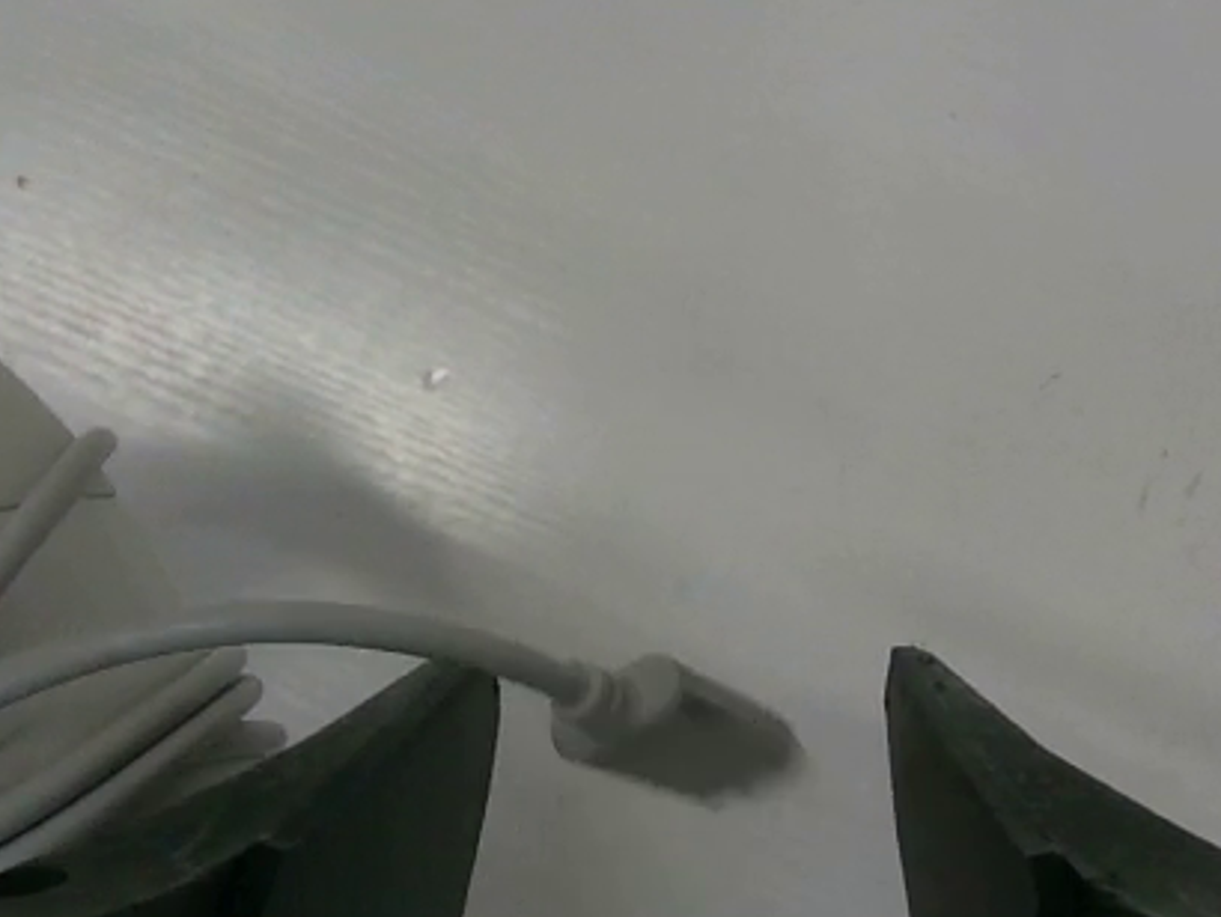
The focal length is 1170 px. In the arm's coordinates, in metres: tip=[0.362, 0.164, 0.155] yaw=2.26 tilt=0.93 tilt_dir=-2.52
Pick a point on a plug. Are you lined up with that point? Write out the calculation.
Plug: at (656, 719)
Spot straight below the gripper: (666, 634)
Offset right in the picture ≈ -0.002 m
Offset up in the picture ≈ -0.020 m
Picture right, in the arm's axes = (cos(yaw), sin(yaw)) = (cos(2.26), sin(2.26)) = (-0.636, 0.772)
Picture up, in the arm's axes = (-sin(yaw), cos(yaw)) = (-0.772, -0.636)
Move = offset right × picture right + offset up × picture up = -0.002 × (-0.636, 0.772) + (-0.020) × (-0.772, -0.636) = (0.017, 0.011) m
New position = tip + move = (0.362, 0.164) + (0.017, 0.011) = (0.379, 0.175) m
Distance to move = √(0.017² + 0.011²) = 0.02025 m
Lined up (within 0.02 m)? 0.02025 ≥ 0.02, so no
